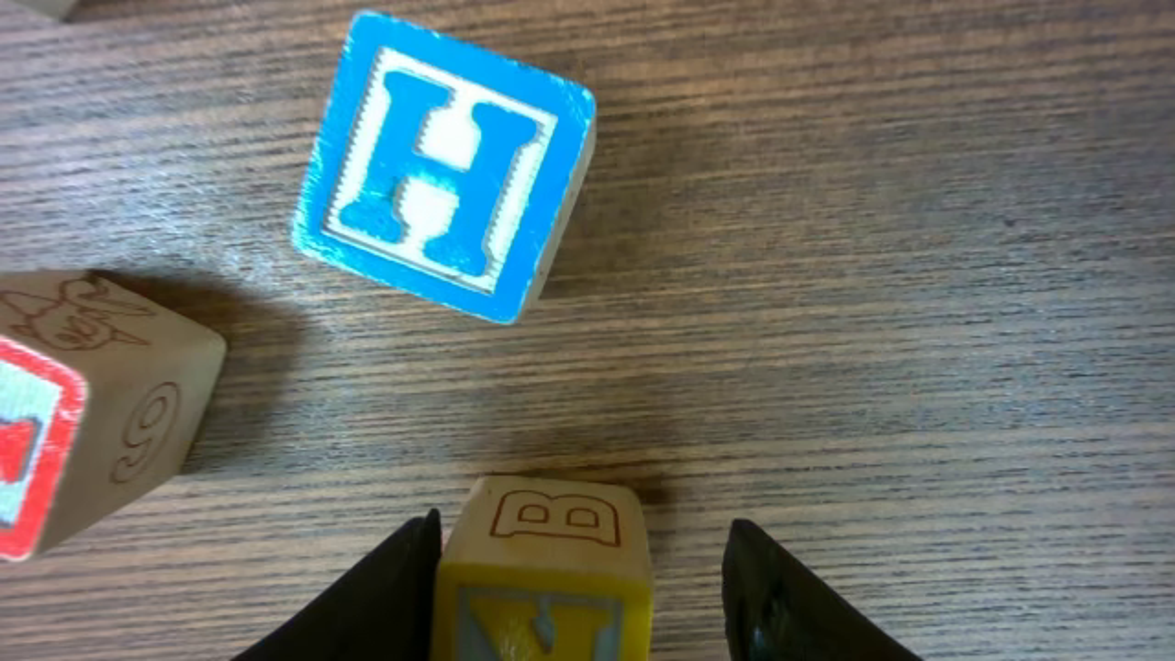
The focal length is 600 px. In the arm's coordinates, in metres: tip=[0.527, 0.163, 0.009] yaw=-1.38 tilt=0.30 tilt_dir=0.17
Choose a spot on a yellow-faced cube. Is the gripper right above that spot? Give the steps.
Yellow-faced cube: pixel (544, 571)
Going straight down, the gripper lands at: (580, 547)
Offset right in the picture: about -0.005 m
Offset up in the picture: about 0.005 m (measured in the arm's xy plane; from this camera angle, the point appears below the landing spot)
Picture right, in the arm's axes = (cos(yaw), sin(yaw)) = (cos(-1.38), sin(-1.38)) = (0.190, -0.982)
Picture up, in the arm's axes = (-sin(yaw), cos(yaw)) = (0.982, 0.190)
Move = offset right * picture right + offset up * picture up = -0.005 * (0.190, -0.982) + 0.005 * (0.982, 0.190) = (0.004, 0.006) m
Target = tip + move = (0.527, 0.163) + (0.004, 0.006) = (0.531, 0.169) m
Distance to move = sqrt(0.004^2 + 0.006^2) = 0.007 m
Lined up (within 0.02 m)? 0.007 < 0.02, so yes
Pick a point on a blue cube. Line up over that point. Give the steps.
Blue cube: pixel (454, 144)
Going straight down, the gripper lands at: (580, 547)
Offset right in the picture: about -0.017 m
Offset up in the picture: about 0.060 m
Picture right, in the arm's axes = (cos(yaw), sin(yaw)) = (cos(-1.38), sin(-1.38)) = (0.190, -0.982)
Picture up, in the arm's axes = (-sin(yaw), cos(yaw)) = (0.982, 0.190)
Move = offset right * picture right + offset up * picture up = -0.017 * (0.190, -0.982) + 0.060 * (0.982, 0.190) = (0.056, 0.028) m
Target = tip + move = (0.527, 0.163) + (0.056, 0.028) = (0.583, 0.191) m
Distance to move = sqrt(0.056^2 + 0.028^2) = 0.063 m
Lined up already (within 0.02 m)? 0.063 >= 0.02, so no
